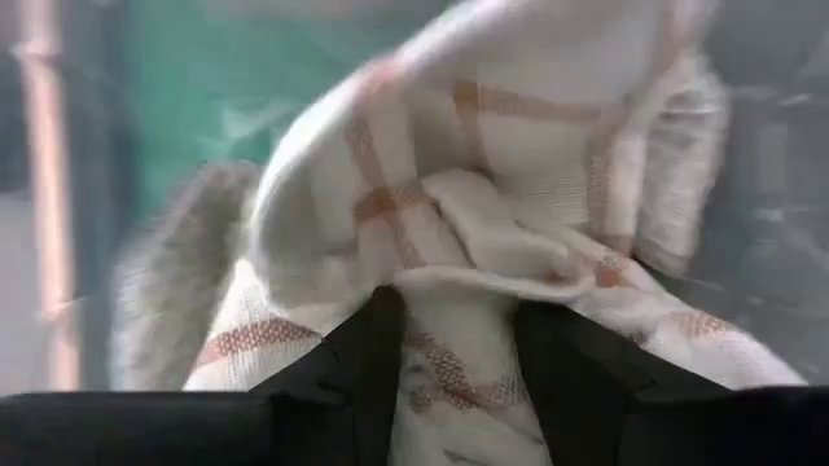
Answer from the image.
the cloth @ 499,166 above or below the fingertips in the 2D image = above
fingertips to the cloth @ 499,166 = right: 1.1 centimetres, then up: 3.5 centimetres, then forward: 1.4 centimetres
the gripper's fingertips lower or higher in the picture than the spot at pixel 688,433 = higher
